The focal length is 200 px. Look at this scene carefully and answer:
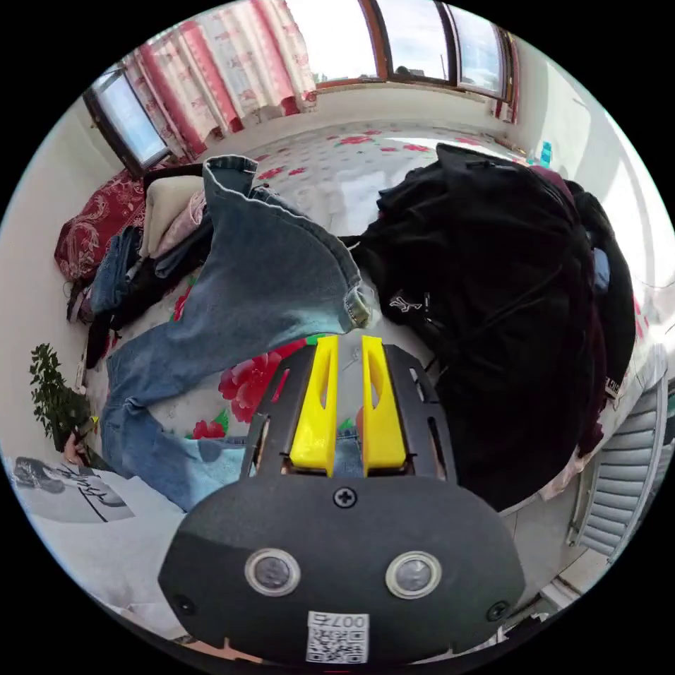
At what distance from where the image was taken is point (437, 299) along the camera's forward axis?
0.308 metres

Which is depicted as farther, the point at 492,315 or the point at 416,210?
the point at 416,210

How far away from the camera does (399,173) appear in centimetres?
60.7

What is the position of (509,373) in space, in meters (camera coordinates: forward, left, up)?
(0.199, -0.225, -0.044)

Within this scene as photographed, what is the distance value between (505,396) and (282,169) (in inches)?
50.91

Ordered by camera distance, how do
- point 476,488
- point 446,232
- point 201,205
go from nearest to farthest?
point 476,488 → point 446,232 → point 201,205

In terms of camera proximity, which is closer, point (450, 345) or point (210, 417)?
point (450, 345)

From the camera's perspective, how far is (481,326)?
23.2 centimetres

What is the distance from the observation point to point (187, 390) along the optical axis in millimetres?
404

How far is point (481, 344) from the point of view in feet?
0.757

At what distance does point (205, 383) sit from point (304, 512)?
1.551 feet

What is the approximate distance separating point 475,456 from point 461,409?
77 millimetres

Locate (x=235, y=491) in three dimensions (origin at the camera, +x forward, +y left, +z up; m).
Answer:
(0.043, 0.030, -0.045)

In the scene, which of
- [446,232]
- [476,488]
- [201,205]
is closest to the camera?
[476,488]

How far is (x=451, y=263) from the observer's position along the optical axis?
29.2 centimetres

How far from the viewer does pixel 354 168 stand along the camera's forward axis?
68.0 centimetres

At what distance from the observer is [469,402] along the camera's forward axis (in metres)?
0.237

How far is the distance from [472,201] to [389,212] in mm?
233

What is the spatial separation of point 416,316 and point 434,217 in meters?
0.198

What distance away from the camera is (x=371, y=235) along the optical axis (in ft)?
1.304

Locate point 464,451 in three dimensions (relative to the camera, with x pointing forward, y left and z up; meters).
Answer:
(0.228, -0.188, -0.167)

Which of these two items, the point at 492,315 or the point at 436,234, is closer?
the point at 492,315

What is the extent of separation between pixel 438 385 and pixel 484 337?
3.94 inches
